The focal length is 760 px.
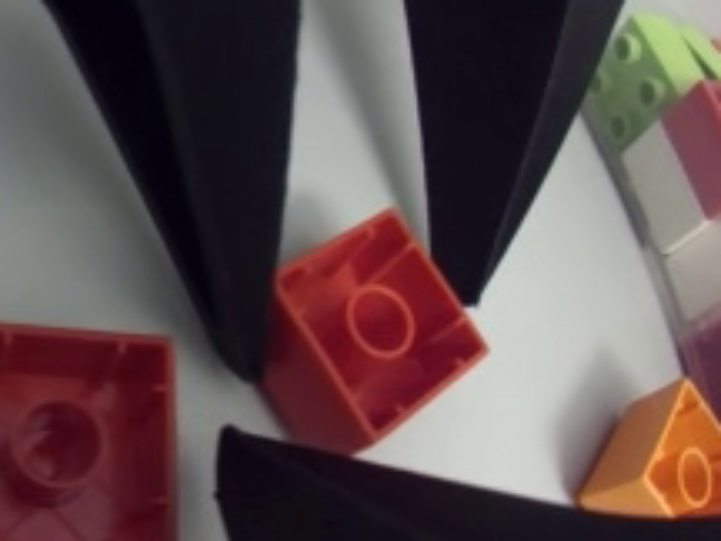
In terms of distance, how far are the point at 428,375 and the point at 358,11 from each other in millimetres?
110

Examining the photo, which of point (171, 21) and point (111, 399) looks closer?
point (171, 21)

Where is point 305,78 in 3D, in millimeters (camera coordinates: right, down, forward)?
(-12, -45, 176)

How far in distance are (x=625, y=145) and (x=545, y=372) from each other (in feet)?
0.265

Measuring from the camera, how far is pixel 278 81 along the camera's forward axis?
0.308 ft

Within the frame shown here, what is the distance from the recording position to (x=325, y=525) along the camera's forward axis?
0.085 meters

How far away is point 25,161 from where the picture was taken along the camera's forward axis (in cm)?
13.1

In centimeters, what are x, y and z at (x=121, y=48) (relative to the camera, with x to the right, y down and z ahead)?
(-3.2, -3.1, 10.0)

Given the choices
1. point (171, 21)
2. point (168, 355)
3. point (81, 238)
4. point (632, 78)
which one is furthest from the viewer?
point (632, 78)

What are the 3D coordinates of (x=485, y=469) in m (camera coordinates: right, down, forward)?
(0.028, 0.040, 0.153)

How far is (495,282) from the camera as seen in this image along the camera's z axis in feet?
0.579

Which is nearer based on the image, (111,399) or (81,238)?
(111,399)

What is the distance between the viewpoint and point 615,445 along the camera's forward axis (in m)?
0.165

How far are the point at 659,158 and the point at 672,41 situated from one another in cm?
3.7

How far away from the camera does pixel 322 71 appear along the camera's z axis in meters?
0.180

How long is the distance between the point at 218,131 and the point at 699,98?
150 millimetres

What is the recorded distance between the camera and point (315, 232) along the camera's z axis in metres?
0.157

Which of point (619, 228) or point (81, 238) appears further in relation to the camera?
point (619, 228)

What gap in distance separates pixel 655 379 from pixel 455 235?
8.0cm

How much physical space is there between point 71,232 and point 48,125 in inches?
0.96

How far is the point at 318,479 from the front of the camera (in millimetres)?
90

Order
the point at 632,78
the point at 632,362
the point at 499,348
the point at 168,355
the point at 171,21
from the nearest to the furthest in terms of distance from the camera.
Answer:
the point at 171,21
the point at 168,355
the point at 499,348
the point at 632,362
the point at 632,78

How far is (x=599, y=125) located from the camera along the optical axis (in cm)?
22.4
